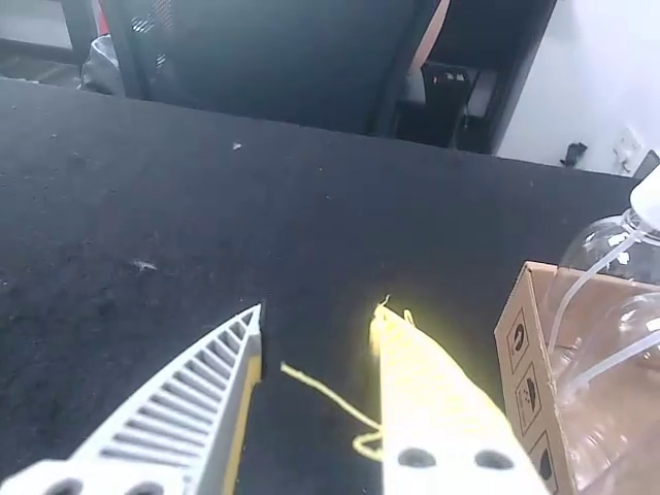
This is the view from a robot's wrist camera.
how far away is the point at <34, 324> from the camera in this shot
22.9 cm.
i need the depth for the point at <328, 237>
30.0 cm.
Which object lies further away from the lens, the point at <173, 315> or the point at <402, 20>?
The point at <402, 20>.
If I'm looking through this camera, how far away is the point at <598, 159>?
135.9 cm.
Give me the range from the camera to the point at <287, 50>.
56.8 cm.
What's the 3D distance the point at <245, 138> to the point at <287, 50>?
23.0 cm.
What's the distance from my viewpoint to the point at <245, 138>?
39.0 cm.
